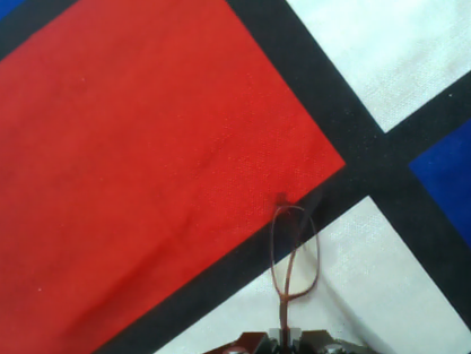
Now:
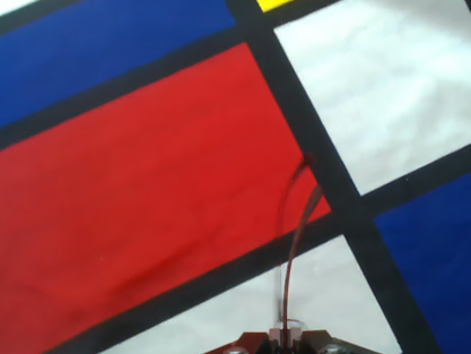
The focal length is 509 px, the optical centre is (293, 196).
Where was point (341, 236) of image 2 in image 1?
[367, 199]
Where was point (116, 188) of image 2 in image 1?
[35, 187]
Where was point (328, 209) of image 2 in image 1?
[340, 163]
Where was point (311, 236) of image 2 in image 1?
[323, 207]
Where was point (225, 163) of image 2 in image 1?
[179, 121]
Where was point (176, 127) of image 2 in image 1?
[98, 80]
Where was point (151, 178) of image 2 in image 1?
[80, 163]
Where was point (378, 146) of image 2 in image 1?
[399, 52]
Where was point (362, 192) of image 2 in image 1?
[386, 128]
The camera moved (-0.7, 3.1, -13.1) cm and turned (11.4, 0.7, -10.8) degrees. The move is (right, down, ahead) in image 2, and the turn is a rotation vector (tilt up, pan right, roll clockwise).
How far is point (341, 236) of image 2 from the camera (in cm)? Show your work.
Same point in image 1: (367, 199)
Lens distortion: small
Corrected for the turn = (367, 199) rotated by (-11.4, -0.7, 10.8) degrees = (351, 315)
Shift in y = 315 - 236 = 79 px
Pixels from centre = 315 - 196 = 119 px
Depth = (focal length * move down - pixels from centre * move ahead) / shift = (509 * 3.1 - 119 * (-13.1)) / 79 = (1577.9 - (-1558.9)) / 79 = 3136.8 / 79 = 39.7 cm
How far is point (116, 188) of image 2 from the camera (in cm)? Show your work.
Same point in image 1: (35, 187)
Lens distortion: small
Corrected for the turn = (35, 187) rotated by (-11.4, -0.7, 10.8) degrees = (22, 239)
Shift in x = 22 - 116 = -94 px
Pixels from centre = 22 - 293 = -271 px
Depth = (focal length * move right - pixels from centre * move ahead) / shift = (509 * (-0.7) - (-271) * (-13.1)) / (-94) = (-356.3 - 3550.1) / (-94) = -3906.4 / (-94) = 41.6 cm
